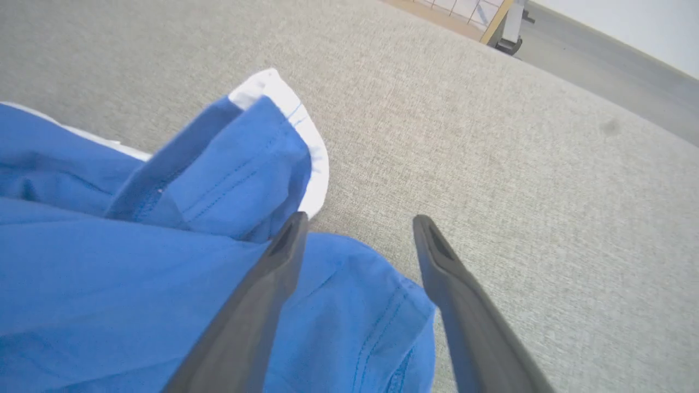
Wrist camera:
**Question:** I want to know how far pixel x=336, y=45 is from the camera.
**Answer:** Along the camera's viewing axis, pixel x=336, y=45 is 0.207 m out.

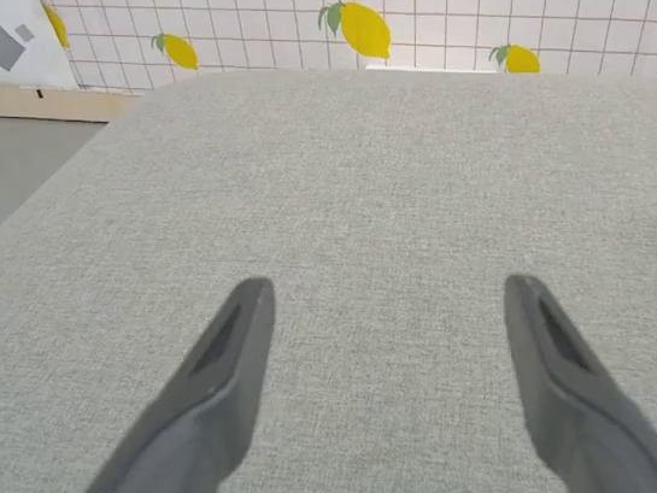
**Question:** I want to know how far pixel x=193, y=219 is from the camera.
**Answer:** Along the camera's viewing axis, pixel x=193, y=219 is 0.334 m out.

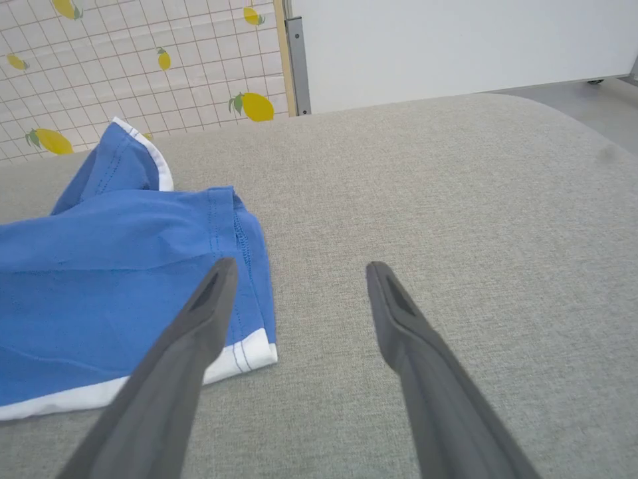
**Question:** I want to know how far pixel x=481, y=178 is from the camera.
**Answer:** Along the camera's viewing axis, pixel x=481, y=178 is 0.282 m out.

